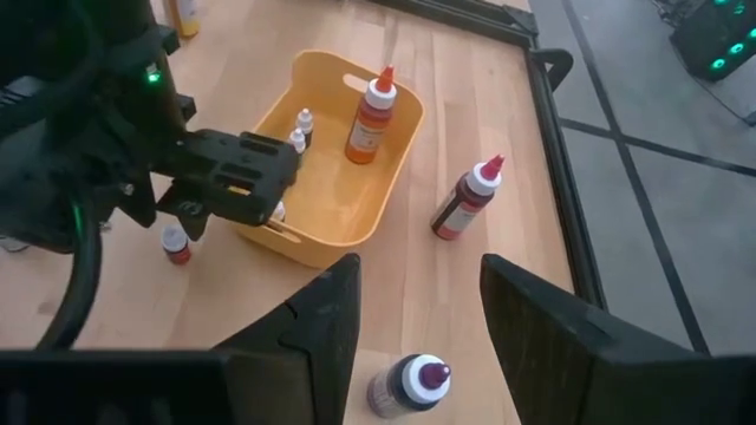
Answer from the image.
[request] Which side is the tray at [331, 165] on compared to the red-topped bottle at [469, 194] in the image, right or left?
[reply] left
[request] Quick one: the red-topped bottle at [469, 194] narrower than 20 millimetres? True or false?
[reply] false
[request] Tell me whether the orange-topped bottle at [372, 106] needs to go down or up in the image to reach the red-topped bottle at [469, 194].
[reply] down
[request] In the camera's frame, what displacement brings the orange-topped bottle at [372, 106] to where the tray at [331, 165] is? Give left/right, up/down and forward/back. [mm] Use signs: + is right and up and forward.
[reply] (-45, -50, 50)
